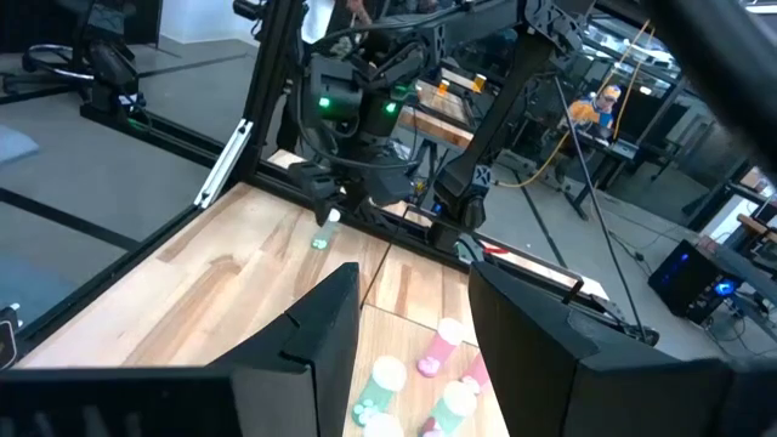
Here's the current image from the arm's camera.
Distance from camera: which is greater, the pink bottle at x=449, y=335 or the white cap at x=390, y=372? the pink bottle
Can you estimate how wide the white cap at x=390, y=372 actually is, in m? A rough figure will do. about 0.03 m
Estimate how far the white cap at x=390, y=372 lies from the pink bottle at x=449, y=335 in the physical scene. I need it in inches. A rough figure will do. about 4 in
